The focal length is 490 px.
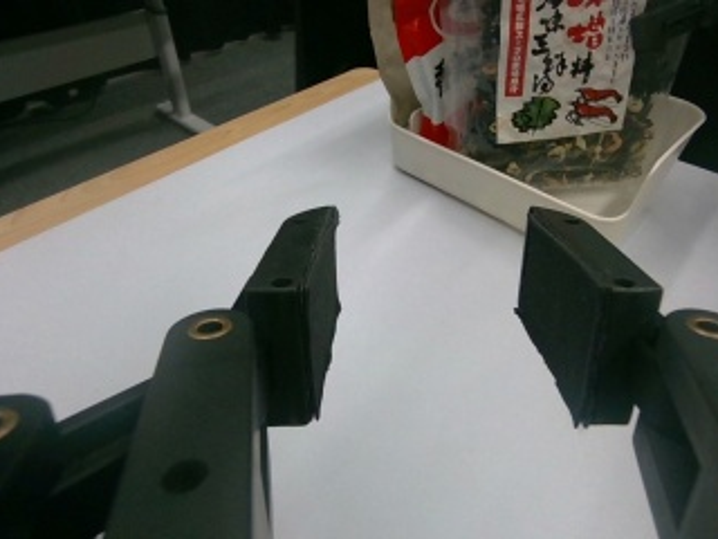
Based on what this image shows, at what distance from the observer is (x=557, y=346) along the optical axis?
0.093 m

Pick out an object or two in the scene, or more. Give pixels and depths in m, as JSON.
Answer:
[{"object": "bag", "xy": [550, 77], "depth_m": 0.348}]

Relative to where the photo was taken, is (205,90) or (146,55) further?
(205,90)

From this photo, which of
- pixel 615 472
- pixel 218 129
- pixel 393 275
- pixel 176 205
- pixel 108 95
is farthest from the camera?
pixel 108 95

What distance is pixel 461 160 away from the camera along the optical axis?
39.2 centimetres

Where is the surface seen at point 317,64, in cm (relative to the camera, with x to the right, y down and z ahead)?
(-13.0, -65.9, 157.8)

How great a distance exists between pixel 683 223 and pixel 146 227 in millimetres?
455

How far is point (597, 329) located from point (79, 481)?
7.9 cm

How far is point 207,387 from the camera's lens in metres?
0.065

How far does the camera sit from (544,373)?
29.7 cm

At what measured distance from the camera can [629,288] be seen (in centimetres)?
7.6

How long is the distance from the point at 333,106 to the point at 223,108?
5.341 ft

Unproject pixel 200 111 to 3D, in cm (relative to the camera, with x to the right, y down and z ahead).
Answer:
(-63.2, -63.8, 202.0)

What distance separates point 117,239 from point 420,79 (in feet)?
0.875

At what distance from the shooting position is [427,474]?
9.94 inches

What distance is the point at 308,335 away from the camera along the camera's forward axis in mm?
84

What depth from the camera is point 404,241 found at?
1.278ft

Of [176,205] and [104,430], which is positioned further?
[176,205]
